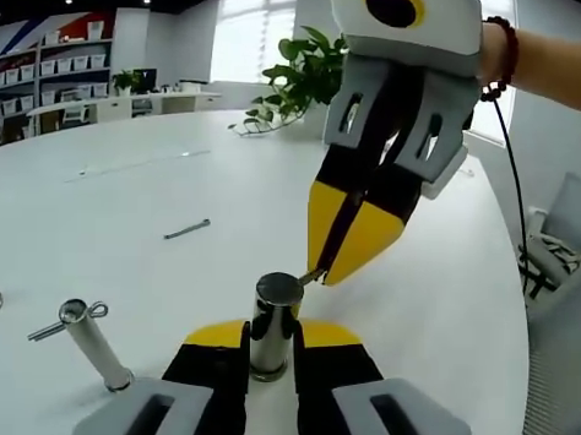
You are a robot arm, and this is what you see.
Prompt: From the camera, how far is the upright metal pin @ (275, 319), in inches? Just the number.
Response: 4.0

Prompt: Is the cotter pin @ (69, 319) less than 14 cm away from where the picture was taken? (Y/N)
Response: Y

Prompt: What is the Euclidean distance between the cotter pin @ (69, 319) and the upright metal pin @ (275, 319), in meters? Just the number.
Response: 0.083

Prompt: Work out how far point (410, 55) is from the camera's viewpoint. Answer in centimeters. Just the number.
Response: 10.3

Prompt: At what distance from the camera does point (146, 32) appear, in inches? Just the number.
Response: 137.9

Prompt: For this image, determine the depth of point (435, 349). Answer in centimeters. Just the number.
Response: 14.9

